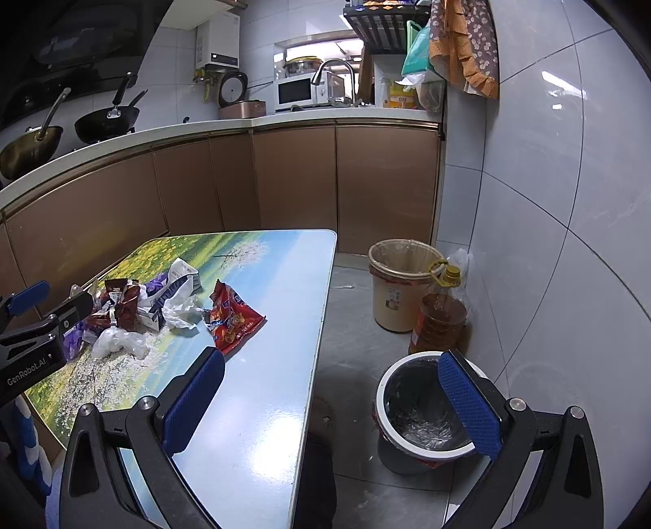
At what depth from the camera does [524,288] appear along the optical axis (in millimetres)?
381

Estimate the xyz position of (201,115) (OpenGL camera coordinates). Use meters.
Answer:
(-0.883, 1.099, -1.277)

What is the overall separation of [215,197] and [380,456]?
112.9 cm

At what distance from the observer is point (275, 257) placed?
47.4 cm

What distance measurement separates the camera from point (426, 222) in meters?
1.065

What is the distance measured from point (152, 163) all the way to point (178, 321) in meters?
0.688

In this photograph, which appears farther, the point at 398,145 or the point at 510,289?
the point at 398,145

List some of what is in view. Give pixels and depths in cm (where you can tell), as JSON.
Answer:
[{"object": "white crumpled tissue", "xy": [181, 311], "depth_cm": 29.7}, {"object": "clear plastic bag", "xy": [118, 342]}, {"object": "oil bottle", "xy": [441, 318], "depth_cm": 66.2}, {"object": "red snack bag", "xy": [234, 320], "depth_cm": 28.8}, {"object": "beige bin", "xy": [401, 285], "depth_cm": 77.8}, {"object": "black liner", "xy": [423, 407], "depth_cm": 53.9}]

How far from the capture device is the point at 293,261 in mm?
460

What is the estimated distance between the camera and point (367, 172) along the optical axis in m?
1.035

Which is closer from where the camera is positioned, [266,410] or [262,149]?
[266,410]

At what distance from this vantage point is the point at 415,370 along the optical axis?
19.82 inches

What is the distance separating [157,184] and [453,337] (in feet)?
3.577

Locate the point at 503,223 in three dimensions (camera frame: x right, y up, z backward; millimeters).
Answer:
(441, 139, -522)

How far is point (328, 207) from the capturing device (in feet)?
3.887

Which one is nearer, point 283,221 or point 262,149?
point 262,149

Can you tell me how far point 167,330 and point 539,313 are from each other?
586 millimetres

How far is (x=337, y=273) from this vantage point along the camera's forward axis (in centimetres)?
129.0
